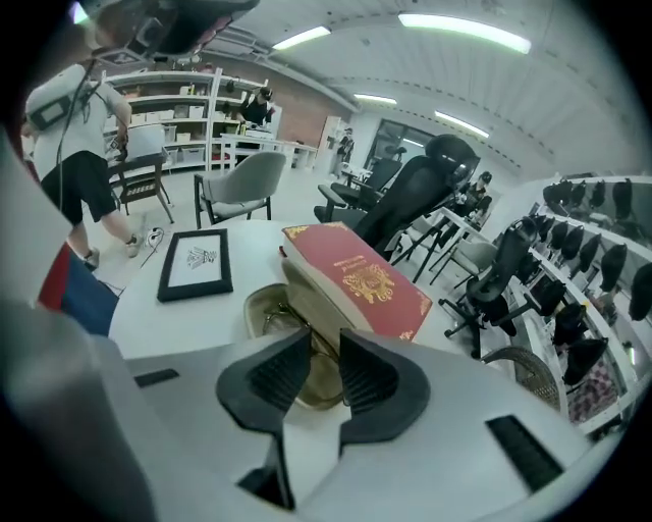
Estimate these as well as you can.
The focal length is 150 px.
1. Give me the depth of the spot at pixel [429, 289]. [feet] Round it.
5 ft
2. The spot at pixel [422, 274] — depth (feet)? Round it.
6 ft
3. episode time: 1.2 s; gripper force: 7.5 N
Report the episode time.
1.2 s
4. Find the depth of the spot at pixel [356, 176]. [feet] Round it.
7 ft
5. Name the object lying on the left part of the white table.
A black picture frame
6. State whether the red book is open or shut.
The red book is shut.
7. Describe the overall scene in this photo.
A black-jawed gripper is above a white table holding a red book with gold decoration, a black picture frame and a metal-framed pouch or case. Behind the table is a bright workshop-like room with office chairs, shelves and several people. Many dark items hang or sit along white racks on the right.
